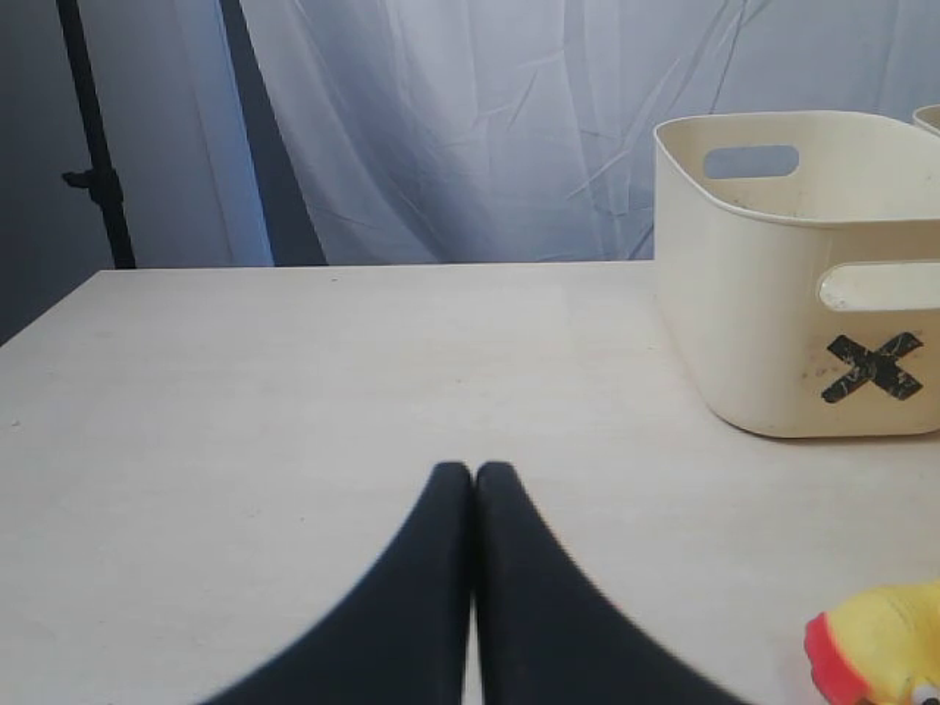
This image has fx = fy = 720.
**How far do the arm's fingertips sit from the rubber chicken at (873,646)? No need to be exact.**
24 centimeters in a straight line.

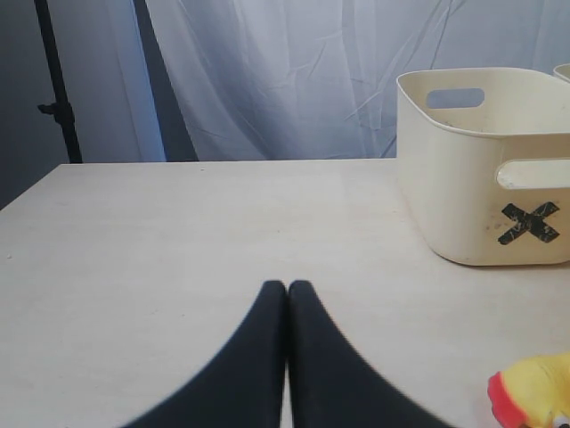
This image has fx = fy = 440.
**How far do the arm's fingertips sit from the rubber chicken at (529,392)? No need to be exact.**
24 centimeters in a straight line.

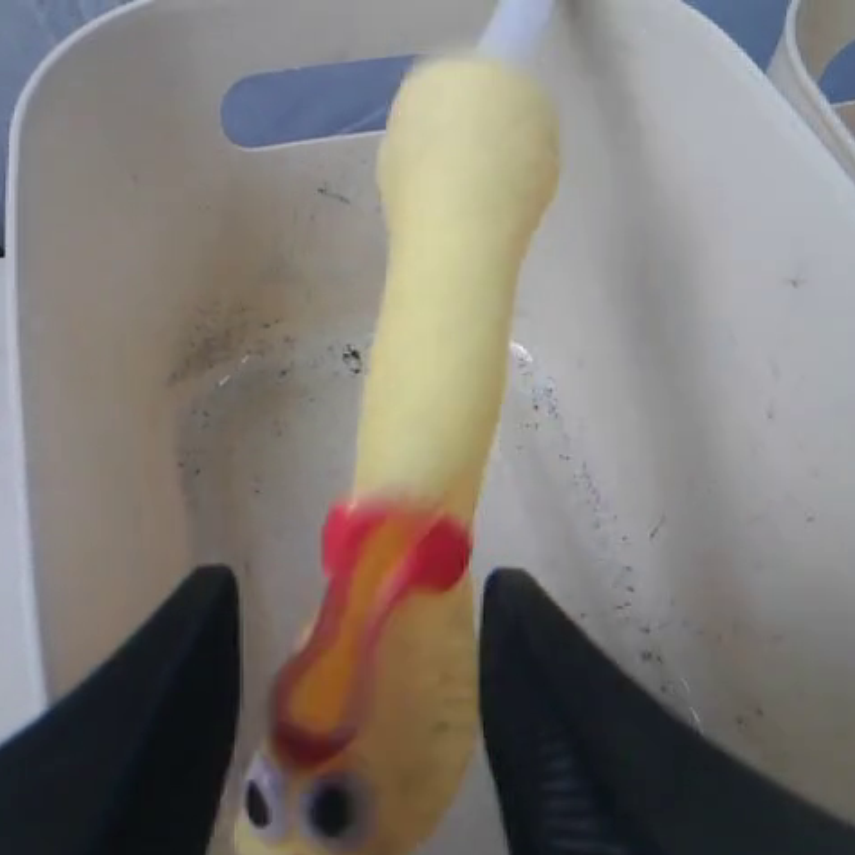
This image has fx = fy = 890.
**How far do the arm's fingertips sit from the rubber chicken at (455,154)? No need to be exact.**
8 centimeters in a straight line.

